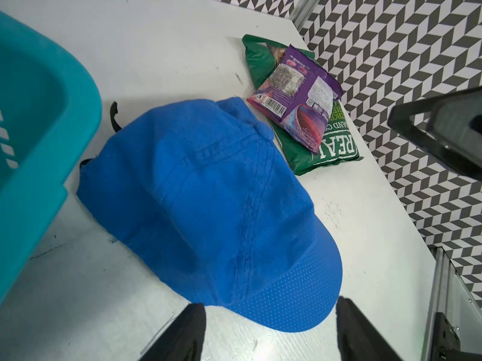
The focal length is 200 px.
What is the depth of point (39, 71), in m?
0.100
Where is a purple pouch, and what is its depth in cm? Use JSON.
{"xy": [295, 98], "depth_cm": 33.2}
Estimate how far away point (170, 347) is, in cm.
6.5
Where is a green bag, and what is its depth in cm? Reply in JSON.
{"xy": [339, 151], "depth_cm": 36.2}
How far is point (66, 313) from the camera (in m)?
0.144
